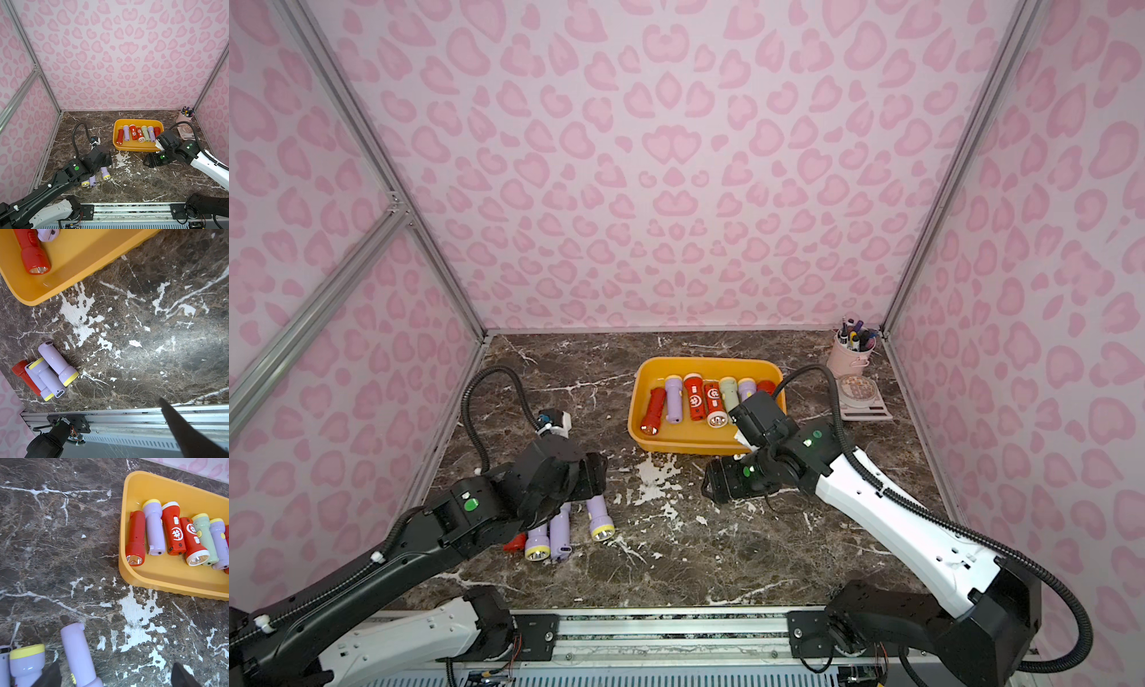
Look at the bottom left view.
Input: How far in front of the end effector tip, along its axis, is the lilac flashlight at pixel (82, 667)? Measure in inches.
Output: 3.4 in
Input: Does the end effector need a leftward or rightward shift to align with the lilac flashlight at pixel (82, 667)?
Output: Left
